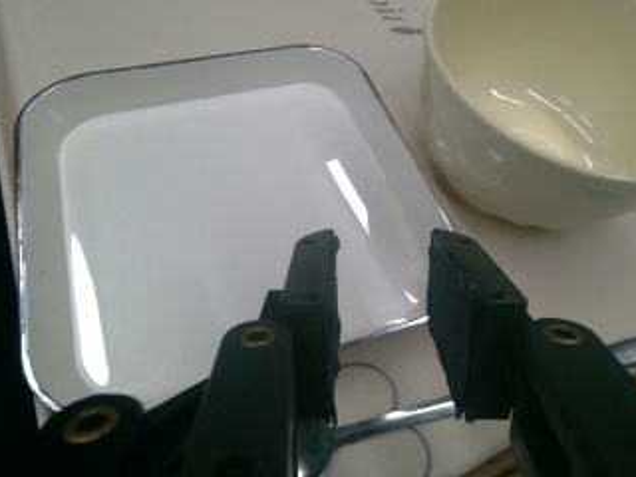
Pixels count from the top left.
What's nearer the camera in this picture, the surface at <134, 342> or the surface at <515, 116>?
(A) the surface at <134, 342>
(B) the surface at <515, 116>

A

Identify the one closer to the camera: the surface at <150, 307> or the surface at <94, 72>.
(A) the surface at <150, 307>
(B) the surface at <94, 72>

A

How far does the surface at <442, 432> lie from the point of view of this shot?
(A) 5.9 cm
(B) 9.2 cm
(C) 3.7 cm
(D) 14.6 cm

D

